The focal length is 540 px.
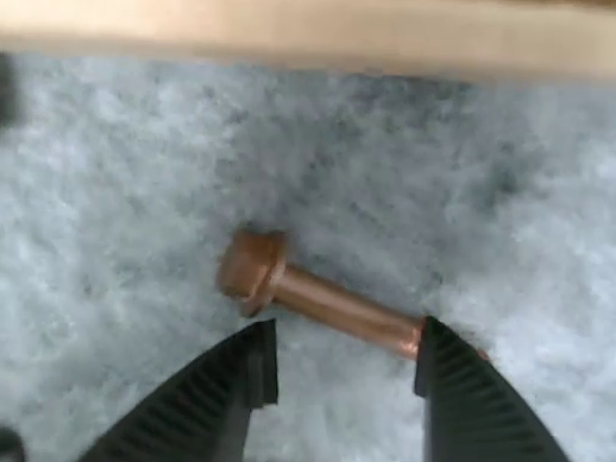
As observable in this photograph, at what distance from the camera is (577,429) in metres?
0.156

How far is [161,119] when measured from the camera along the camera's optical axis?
117mm

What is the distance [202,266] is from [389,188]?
0.048 m

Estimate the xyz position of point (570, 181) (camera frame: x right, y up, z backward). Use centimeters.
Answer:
(6.5, 1.2, -13.4)

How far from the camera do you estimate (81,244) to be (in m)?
0.122

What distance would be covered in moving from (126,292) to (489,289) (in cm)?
9.1

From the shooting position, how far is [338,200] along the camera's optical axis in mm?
128

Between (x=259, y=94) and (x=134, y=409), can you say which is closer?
(x=134, y=409)

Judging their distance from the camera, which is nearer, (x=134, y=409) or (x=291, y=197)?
(x=134, y=409)

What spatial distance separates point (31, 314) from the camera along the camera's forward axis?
0.125m

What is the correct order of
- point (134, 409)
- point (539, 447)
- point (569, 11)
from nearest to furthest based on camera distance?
point (569, 11) < point (539, 447) < point (134, 409)

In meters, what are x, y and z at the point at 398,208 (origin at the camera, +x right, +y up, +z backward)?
(0.022, 0.005, -0.130)

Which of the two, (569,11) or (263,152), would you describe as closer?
(569,11)

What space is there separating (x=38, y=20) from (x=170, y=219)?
77 mm

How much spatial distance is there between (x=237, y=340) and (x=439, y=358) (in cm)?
4.3

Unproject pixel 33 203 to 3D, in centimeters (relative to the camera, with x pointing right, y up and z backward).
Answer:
(-6.0, 0.6, -11.9)

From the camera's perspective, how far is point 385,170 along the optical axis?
0.417 ft

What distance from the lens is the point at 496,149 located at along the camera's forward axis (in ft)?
0.424

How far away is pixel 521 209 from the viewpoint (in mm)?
134

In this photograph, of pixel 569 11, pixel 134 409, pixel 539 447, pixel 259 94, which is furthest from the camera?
pixel 259 94

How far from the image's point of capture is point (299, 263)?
131 mm

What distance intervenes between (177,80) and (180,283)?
0.046m
